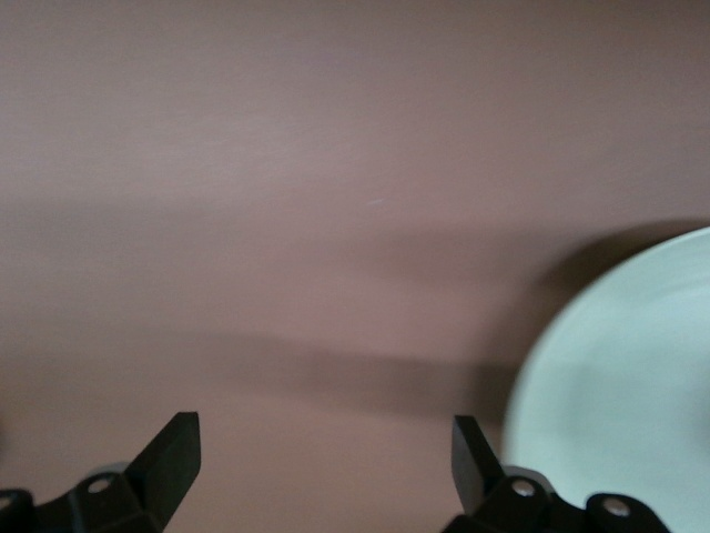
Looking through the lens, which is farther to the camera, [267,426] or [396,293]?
[267,426]

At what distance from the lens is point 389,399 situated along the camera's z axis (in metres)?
0.246

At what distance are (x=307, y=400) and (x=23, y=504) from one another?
161mm

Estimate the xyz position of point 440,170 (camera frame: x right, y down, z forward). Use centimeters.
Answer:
(4.3, -5.1, 22.4)

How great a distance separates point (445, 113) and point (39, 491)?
1.164 ft

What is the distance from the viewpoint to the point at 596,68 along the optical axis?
20.9 centimetres

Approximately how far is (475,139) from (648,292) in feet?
0.377

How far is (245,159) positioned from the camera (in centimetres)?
23.7

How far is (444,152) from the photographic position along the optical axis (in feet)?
0.732

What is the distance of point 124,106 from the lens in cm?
24.2

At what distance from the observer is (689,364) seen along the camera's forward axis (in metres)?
0.217

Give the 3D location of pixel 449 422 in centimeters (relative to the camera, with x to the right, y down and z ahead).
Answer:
(5.2, 8.7, 24.3)

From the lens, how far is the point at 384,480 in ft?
0.833

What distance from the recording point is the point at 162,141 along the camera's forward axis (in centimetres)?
24.2

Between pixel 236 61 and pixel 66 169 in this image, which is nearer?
pixel 236 61

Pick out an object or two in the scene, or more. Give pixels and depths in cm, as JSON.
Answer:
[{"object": "green plate", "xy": [621, 378], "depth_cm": 22.2}]

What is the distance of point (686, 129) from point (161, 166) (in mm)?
275
